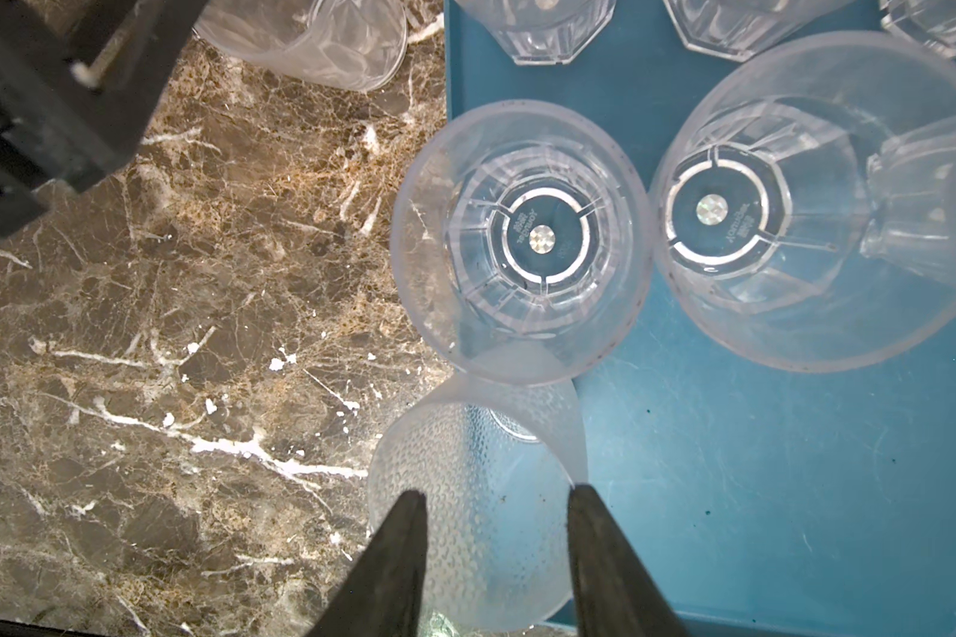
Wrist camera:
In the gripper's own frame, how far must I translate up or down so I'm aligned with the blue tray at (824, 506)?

10.0 cm down

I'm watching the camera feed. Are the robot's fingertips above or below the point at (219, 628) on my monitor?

above

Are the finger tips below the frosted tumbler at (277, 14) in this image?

yes

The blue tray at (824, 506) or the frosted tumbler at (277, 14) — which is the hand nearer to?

blue tray

